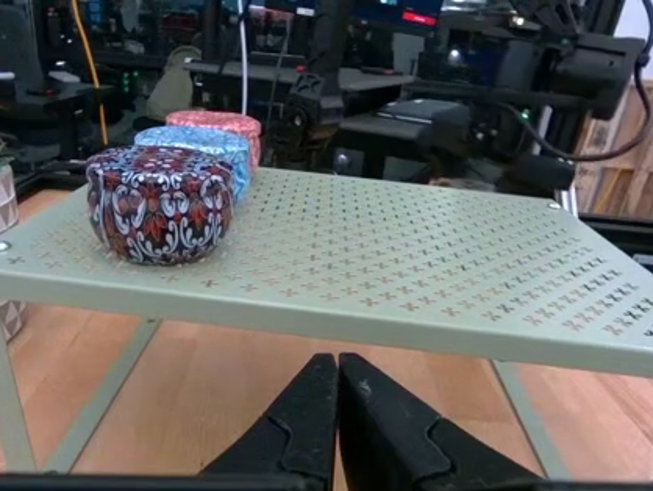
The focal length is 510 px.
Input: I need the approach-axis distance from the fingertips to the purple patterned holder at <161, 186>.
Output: Approx. 9 cm.
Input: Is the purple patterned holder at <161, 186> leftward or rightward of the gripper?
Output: From what I can see, left.
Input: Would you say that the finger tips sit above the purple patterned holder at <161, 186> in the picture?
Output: No.
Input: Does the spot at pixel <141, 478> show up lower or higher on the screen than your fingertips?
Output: In the photo, the spot at pixel <141, 478> appears lower than the fingertips.
